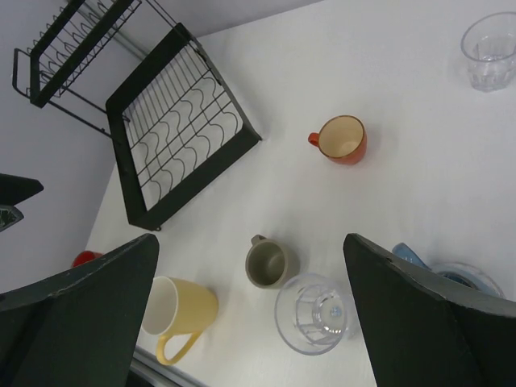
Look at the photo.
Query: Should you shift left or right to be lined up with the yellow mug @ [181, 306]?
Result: left
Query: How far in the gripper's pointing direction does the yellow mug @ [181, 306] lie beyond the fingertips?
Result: 80 millimeters
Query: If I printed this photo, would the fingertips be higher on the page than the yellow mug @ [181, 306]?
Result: yes
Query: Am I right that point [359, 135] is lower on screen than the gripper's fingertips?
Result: no
